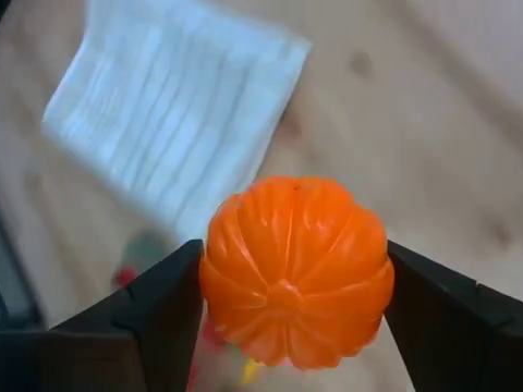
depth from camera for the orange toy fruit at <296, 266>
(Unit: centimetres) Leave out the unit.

8.0

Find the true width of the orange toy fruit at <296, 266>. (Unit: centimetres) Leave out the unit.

4.7

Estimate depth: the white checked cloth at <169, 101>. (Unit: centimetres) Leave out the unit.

29.7

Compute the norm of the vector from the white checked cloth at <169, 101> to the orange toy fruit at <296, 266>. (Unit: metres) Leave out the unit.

0.252

